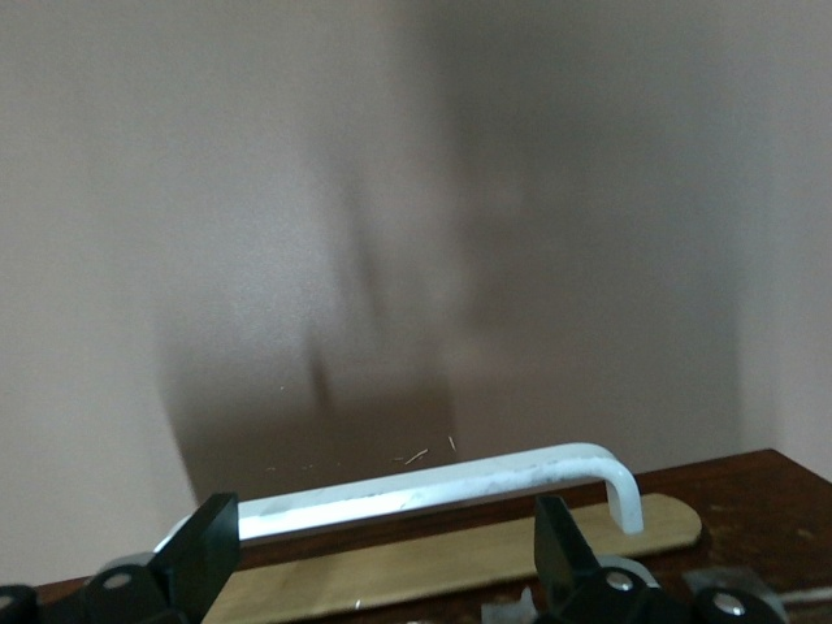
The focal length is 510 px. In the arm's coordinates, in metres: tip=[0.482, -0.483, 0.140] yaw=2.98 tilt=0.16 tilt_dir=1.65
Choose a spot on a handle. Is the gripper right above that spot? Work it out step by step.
Handle: at (429, 489)
Spot straight below the gripper: (388, 504)
Offset right in the picture: about 0.014 m
Offset up in the picture: about 0.004 m
Picture right, in the arm's axes = (cos(yaw), sin(yaw)) = (cos(2.98), sin(2.98)) = (-0.987, 0.161)
Picture up, in the arm's axes = (-sin(yaw), cos(yaw)) = (-0.161, -0.987)
Move = offset right * picture right + offset up * picture up = 0.014 * (-0.987, 0.161) + 0.004 * (-0.161, -0.987) = (-0.014, -0.002) m
Target = tip + move = (0.482, -0.483) + (-0.014, -0.002) = (0.468, -0.485) m
Distance to move = sqrt((-0.014)^2 + (-0.002)^2) = 0.014 m
Lined up (within 0.02 m)? 0.014 < 0.02, so yes
